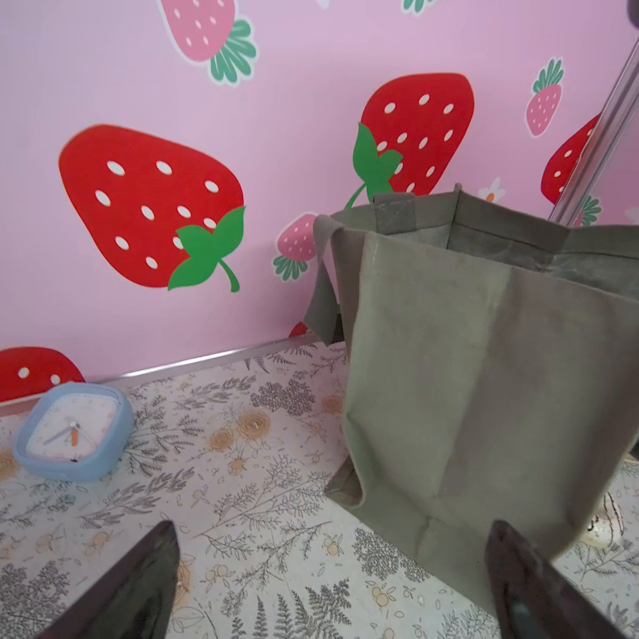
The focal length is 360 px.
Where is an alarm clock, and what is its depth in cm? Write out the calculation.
Position in the image: (70, 440)
Opposite edges: (31, 411), (121, 453)
Size in pixels = √((121 - 31)² + (453 - 411)²) = 99 px
True size ≈ 10.5 cm
Distance from the camera = focal length × true size / size in pixels = 360 × 10.5 / 99 = 38.2 cm
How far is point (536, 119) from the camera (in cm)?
55.0
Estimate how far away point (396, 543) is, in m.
0.358
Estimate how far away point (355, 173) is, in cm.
46.8
